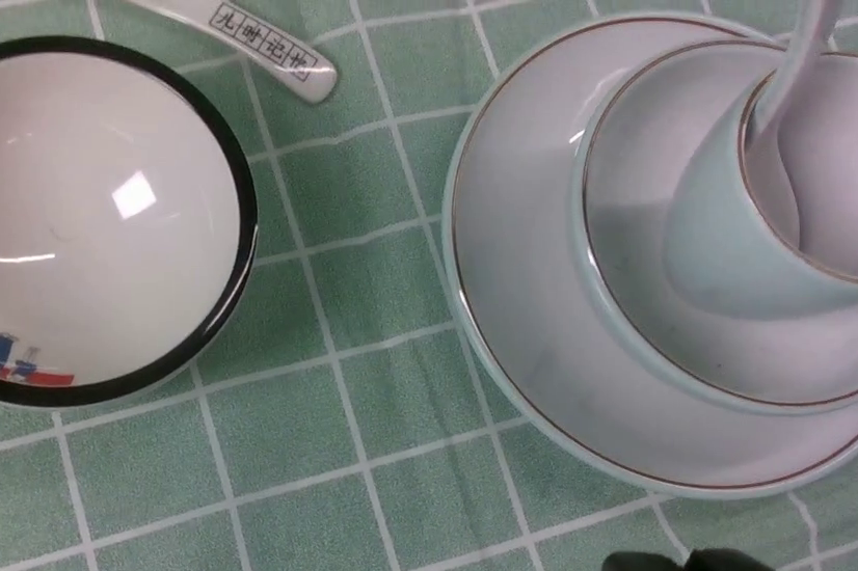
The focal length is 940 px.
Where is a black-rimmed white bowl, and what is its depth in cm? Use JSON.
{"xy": [53, 207], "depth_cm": 29.9}
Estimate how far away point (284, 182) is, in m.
0.338
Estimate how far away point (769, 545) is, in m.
0.333
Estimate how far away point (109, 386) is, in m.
0.262
